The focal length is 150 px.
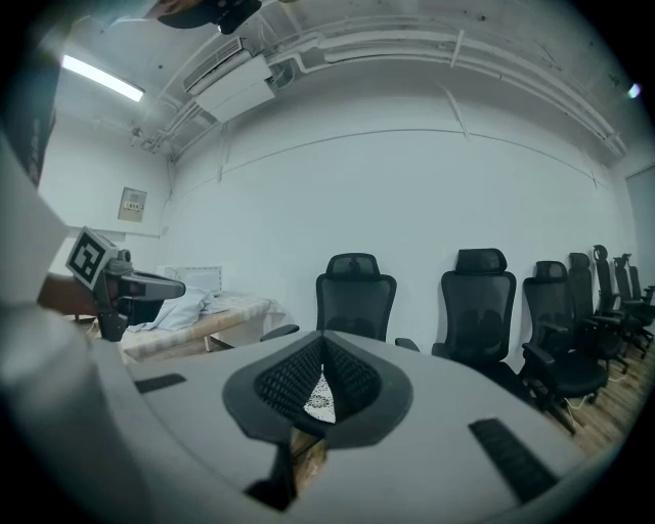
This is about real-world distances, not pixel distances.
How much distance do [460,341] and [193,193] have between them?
3.359m

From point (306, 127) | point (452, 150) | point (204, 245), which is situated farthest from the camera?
point (204, 245)

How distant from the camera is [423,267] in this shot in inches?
36.43

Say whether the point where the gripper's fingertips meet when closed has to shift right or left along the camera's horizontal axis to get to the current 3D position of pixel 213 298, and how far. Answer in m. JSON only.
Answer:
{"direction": "left", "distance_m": 0.696}

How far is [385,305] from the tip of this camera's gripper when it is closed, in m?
0.867

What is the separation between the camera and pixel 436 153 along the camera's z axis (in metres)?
0.885

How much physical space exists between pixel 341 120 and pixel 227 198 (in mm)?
1432

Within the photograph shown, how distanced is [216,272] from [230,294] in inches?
8.92

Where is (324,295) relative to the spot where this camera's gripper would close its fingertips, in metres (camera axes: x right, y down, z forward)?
(-0.006, 0.190, 0.907)

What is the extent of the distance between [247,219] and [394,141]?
4.834 feet

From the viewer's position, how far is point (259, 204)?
1.355 m

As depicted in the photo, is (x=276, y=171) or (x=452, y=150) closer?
(x=452, y=150)

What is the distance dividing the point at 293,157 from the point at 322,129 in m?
0.377

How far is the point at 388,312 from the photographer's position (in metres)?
0.846

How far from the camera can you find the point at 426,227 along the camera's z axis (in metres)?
0.922

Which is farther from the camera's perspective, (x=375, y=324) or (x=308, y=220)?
(x=308, y=220)

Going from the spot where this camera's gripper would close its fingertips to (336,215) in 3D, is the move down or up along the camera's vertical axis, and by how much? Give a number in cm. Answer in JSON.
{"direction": "up", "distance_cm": 37.4}

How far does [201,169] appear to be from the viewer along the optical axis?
1790 mm

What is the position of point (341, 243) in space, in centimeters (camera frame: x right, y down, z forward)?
(10.4, -11.3, 110.1)

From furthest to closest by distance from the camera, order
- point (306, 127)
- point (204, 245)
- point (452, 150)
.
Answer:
point (204, 245) > point (306, 127) > point (452, 150)

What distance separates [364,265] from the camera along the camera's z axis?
926mm

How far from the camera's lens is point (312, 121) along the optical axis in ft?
3.961

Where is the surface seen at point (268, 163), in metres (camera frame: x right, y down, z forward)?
(-0.577, -0.951, 1.345)

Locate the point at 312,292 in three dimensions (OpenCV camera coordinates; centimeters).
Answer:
(-10.8, 25.5, 116.0)

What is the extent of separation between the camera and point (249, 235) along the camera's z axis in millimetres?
1383

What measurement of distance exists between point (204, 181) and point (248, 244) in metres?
1.418
